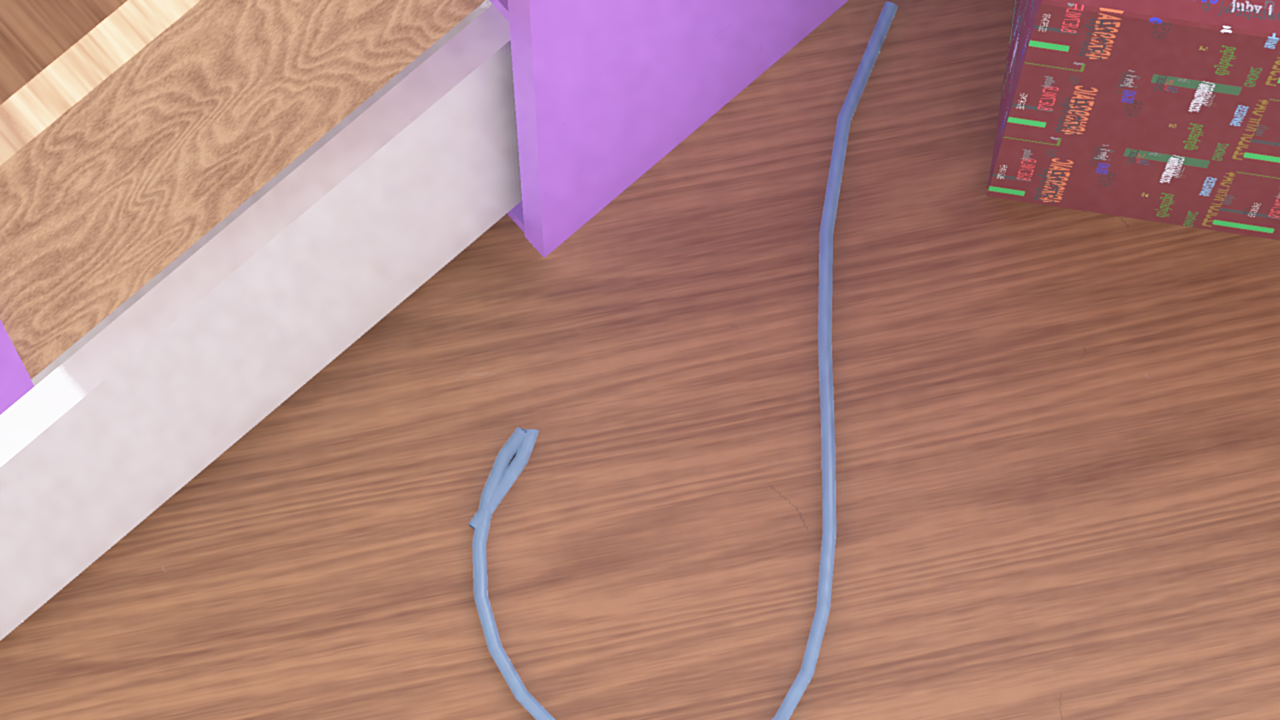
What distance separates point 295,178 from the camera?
3.261ft

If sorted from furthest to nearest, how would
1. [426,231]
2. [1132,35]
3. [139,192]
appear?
[426,231]
[1132,35]
[139,192]

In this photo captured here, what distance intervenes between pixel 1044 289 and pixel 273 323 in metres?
0.186

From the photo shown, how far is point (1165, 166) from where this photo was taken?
108.3cm

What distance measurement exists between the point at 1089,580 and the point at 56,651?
231mm

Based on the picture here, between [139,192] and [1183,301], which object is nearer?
[139,192]

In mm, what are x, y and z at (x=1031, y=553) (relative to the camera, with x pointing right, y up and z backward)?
(87, -43, -1111)

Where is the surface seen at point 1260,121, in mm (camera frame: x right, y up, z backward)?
(130, 50, -1040)

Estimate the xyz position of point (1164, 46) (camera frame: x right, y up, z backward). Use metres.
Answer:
(0.105, 0.063, -1.000)

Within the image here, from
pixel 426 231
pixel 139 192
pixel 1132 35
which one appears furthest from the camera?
pixel 426 231

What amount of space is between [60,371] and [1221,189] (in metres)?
0.269

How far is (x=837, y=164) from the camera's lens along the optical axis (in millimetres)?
1128

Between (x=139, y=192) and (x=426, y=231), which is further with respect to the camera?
(x=426, y=231)

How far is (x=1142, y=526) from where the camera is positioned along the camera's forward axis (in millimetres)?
1113

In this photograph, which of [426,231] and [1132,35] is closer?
[1132,35]

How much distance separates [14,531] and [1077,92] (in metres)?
0.239

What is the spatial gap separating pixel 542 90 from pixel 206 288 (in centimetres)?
7.8

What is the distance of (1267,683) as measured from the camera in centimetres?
110.5

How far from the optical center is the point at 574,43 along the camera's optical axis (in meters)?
0.987

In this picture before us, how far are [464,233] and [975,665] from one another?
0.488ft

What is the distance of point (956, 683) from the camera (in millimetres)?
1104

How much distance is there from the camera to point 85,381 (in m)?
0.984

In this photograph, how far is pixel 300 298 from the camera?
1.047 m
